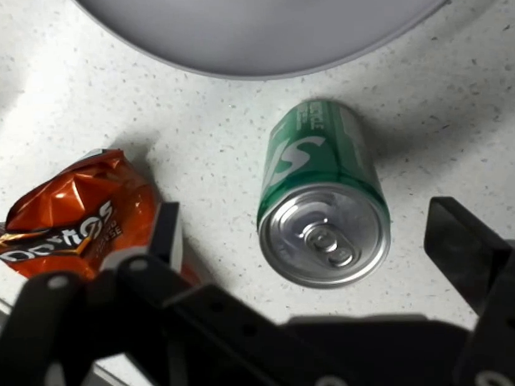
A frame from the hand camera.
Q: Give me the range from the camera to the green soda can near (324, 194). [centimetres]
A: 18.4 cm
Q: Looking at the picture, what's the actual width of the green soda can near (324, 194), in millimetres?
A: 53 mm
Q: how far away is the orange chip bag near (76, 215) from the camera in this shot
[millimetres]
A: 275 mm
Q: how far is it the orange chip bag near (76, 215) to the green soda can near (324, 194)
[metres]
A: 0.158 m
